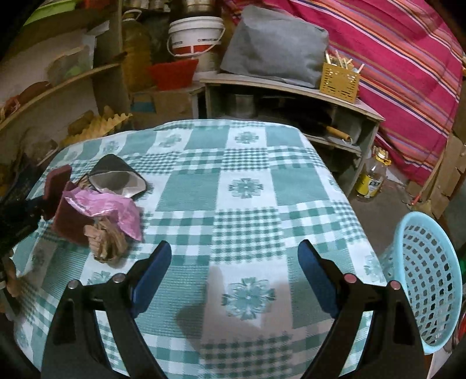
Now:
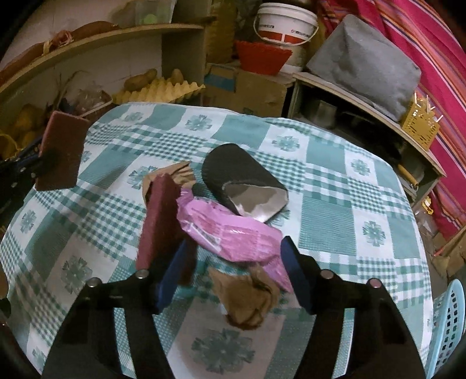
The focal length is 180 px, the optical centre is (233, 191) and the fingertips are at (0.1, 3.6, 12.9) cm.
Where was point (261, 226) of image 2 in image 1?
[109, 196]
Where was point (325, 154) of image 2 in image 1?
[207, 137]
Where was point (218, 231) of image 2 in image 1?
[89, 203]
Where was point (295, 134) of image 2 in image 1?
[178, 131]
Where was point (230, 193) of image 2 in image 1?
[96, 182]
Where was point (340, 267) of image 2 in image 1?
[192, 220]
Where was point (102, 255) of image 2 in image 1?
[50, 243]
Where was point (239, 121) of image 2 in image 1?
[136, 137]
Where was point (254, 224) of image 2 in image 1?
[108, 195]
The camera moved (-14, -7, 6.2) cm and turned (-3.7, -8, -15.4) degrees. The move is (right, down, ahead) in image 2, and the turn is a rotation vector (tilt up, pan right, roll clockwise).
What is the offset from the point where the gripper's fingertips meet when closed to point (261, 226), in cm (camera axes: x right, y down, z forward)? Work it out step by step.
In image 1: (109, 196)
Lens distortion: too large to triangulate
Depth by eye ≈ 13.6 cm
Right of the camera = (x − centre x) × depth / focal length = (261 − 233) × 13.6 / 180 = 2.1 cm
Down from the camera = (y − centre y) × depth / focal length = (226 − 191) × 13.6 / 180 = 2.6 cm
From the fingertips = (right, down, depth) − fingertips = (2.1, 2.6, 13.6) − (0.1, 3.6, 12.9) = (2.0, -1.0, 0.7) cm
Between the fingers? maybe
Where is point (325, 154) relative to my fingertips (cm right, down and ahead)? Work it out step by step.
In image 1: (207, 137)
Lens distortion: too large to triangulate
Depth by eye ≈ 29.1 cm
Right of the camera ≈ 16.7 cm
Down from the camera ≈ -6.8 cm
From the fingertips = (right, down, depth) − fingertips = (16.7, -6.8, 29.1) − (0.1, 3.6, 12.9) = (16.6, -10.4, 16.2) cm
Between the fingers? no
